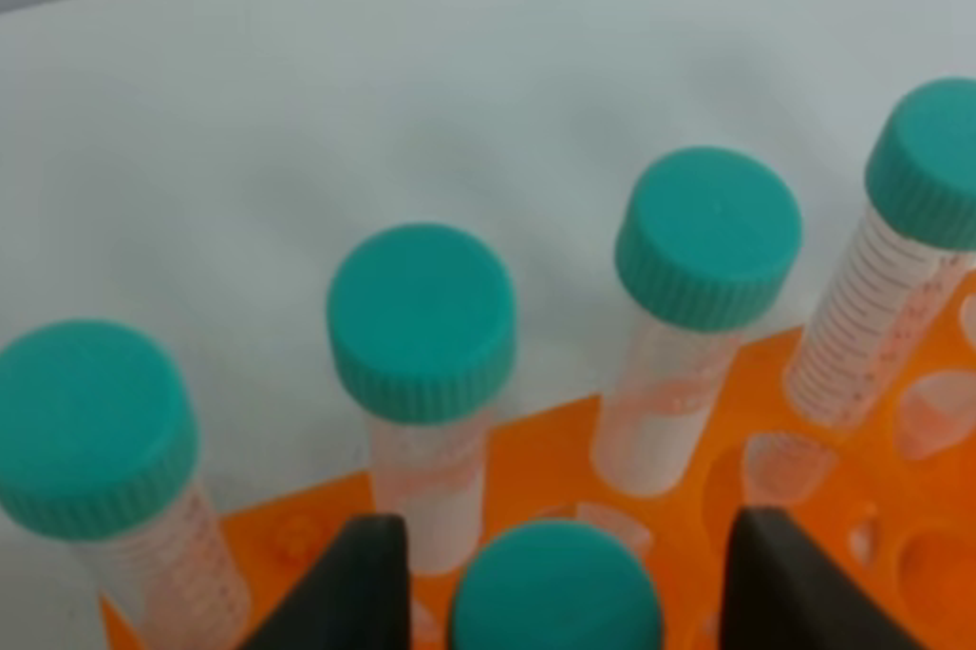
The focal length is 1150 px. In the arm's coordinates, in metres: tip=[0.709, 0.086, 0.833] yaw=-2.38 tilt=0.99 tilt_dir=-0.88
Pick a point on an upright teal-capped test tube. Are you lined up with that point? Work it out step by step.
Upright teal-capped test tube: at (557, 631)
Where the gripper would land if it went straight down: (570, 596)
Gap right in the picture ≈ -0.004 m
Gap up in the picture ≈ -0.010 m
Picture right, in the arm's axes = (cos(yaw), sin(yaw)) = (cos(-2.38), sin(-2.38)) = (-0.724, -0.690)
Picture up, in the arm's axes = (-sin(yaw), cos(yaw)) = (0.690, -0.724)
Move = gap right · picture right + gap up · picture up = -0.004 · (-0.724, -0.690) + (-0.010) · (0.690, -0.724) = (-0.004, 0.010) m
Goal = tip + move = (0.709, 0.086) + (-0.004, 0.010) = (0.705, 0.096) m
Length of the move = √((-0.004)² + 0.010²) = 0.011 m
Lined up (within 0.02 m)? 0.011 < 0.02, so yes
